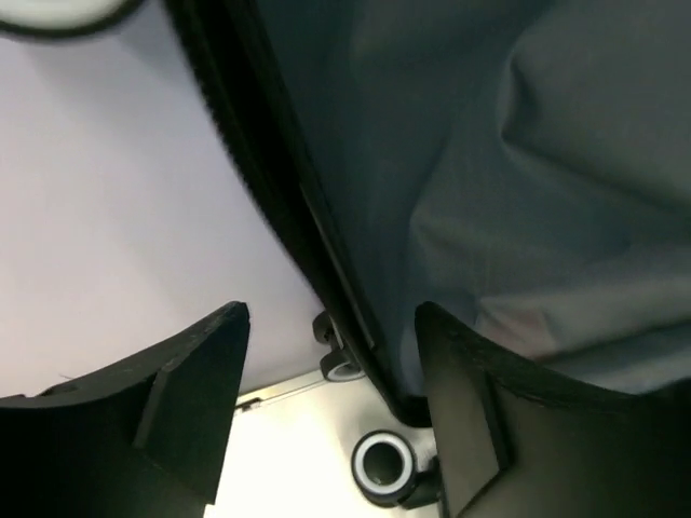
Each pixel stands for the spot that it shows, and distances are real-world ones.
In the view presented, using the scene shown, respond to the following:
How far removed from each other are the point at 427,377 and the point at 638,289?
0.850 feet

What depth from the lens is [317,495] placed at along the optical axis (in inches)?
14.88

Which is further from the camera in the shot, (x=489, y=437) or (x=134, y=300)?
(x=134, y=300)

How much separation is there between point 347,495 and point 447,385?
0.324m

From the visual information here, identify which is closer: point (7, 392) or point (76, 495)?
point (76, 495)

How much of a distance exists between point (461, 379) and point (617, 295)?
0.280m

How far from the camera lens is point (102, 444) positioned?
6.2cm

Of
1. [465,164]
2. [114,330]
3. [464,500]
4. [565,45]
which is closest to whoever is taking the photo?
[464,500]

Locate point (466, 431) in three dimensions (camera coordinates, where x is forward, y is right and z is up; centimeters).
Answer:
(8.8, 2.5, -3.5)

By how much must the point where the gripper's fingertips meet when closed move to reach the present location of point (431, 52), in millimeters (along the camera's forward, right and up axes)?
(26, 40, 105)

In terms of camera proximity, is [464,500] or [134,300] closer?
[464,500]

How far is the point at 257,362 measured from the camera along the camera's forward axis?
41.7 centimetres

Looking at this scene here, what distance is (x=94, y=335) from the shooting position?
292 mm

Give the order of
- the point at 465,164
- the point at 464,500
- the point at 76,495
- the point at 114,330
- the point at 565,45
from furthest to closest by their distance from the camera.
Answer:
the point at 114,330 > the point at 465,164 > the point at 565,45 > the point at 464,500 > the point at 76,495

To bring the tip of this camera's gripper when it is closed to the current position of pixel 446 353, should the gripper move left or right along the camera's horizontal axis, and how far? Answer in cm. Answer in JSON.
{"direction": "right", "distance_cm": 3.0}

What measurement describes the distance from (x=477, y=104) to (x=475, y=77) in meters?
0.015

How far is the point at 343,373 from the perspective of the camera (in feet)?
1.163

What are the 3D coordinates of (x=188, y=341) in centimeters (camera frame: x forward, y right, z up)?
(10.6, -4.0, -1.9)

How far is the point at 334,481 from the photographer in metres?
0.382

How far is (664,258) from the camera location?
0.296 m

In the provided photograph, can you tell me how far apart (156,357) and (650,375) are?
332 mm

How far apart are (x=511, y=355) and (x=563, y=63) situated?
15.9 centimetres

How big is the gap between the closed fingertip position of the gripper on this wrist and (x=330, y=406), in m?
0.291

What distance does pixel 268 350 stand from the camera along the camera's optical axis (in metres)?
0.401

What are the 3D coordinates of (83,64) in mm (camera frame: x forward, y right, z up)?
(141, -90, 68)

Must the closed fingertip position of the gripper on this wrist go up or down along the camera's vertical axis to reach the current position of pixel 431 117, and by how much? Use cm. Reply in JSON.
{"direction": "up", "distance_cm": 8.8}

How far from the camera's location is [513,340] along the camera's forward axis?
330mm
